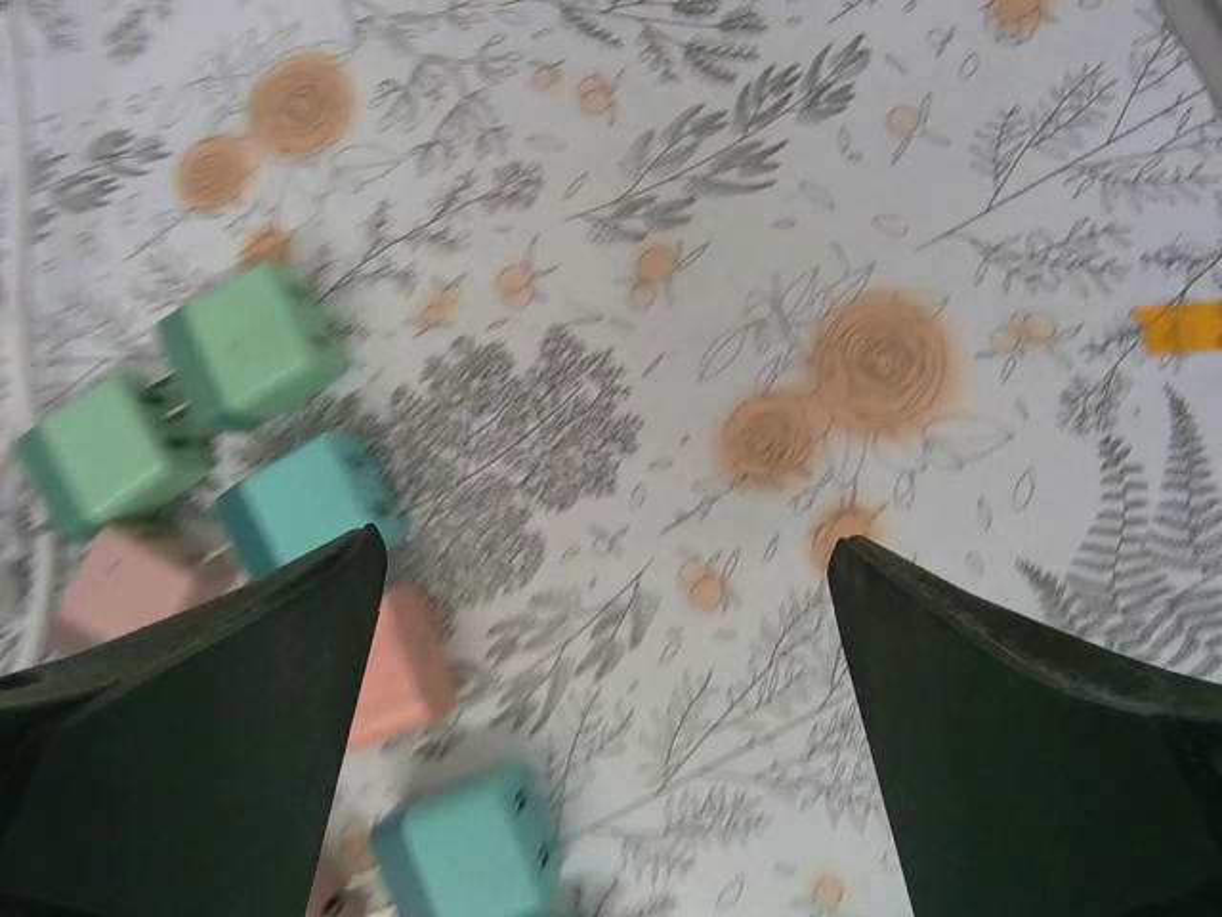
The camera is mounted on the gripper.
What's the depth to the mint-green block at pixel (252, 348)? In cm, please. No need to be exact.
Around 24 cm.
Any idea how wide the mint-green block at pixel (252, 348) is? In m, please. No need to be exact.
0.05 m wide.
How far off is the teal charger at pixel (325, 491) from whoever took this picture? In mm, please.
That's 230 mm.
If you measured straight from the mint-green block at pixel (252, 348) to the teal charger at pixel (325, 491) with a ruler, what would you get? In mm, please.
roughly 52 mm
